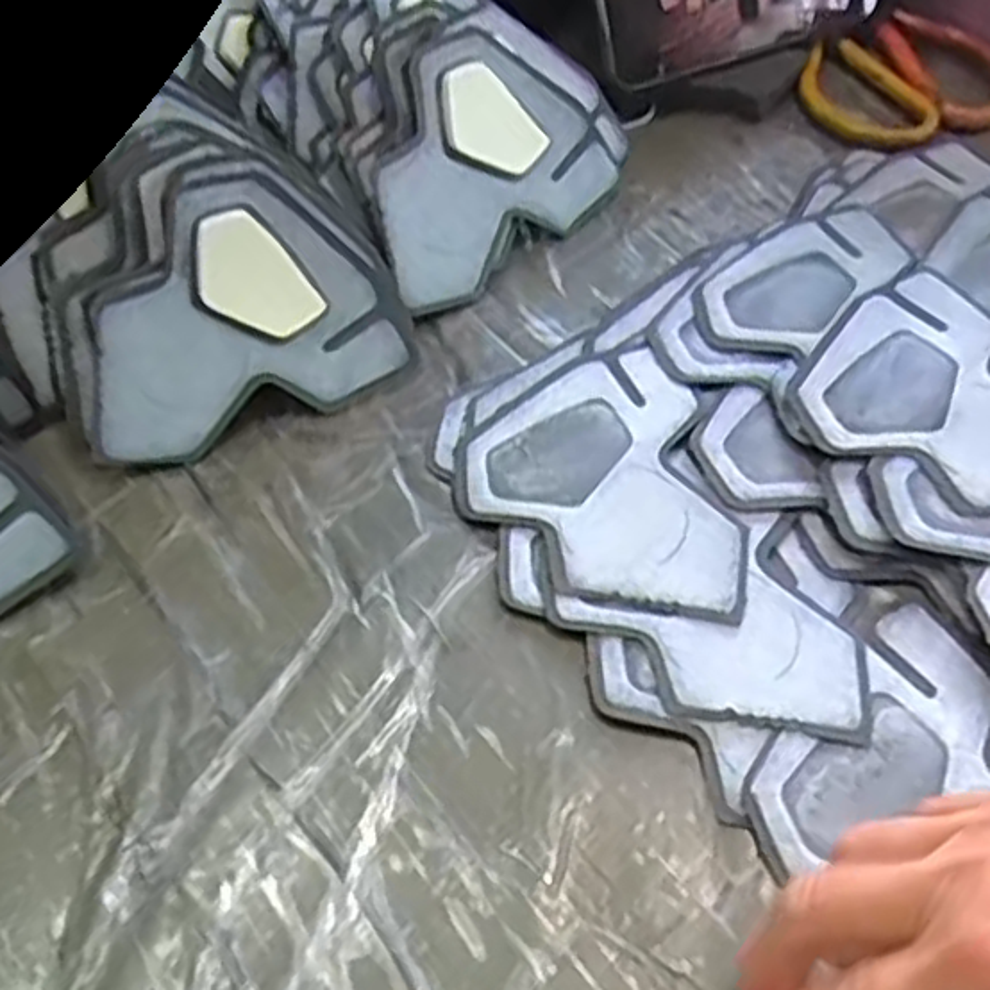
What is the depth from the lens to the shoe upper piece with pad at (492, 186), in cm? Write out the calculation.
Edge pixels: (469, 28), (469, 301)
Actual size across the line of sight: about 12.2 cm
Size in the image = 301 - 28 = 273 px
Focal length: about 1060 px
Depth = focal length * actual size / size in the image = 1060 * 12.2 / 273 = 47.4 cm
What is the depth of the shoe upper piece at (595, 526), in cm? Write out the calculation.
Edge pixels: (465, 514), (723, 514)
Actual size across the line of sight: about 9.9 cm
Size in the image = 723 - 465 = 258 px
Depth = focal length * actual size / size in the image = 1060 * 9.9 / 258 = 40.7 cm
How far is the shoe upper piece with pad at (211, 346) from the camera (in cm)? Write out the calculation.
Edge pixels: (89, 309), (406, 311)
Actual size across the line of sight: about 12.5 cm
Size in the image = sqrt((406 - 89)^2 + (311 - 309)^2) = 317 px
Depth = focal length * actual size / size in the image = 1060 * 12.5 / 317 = 41.8 cm
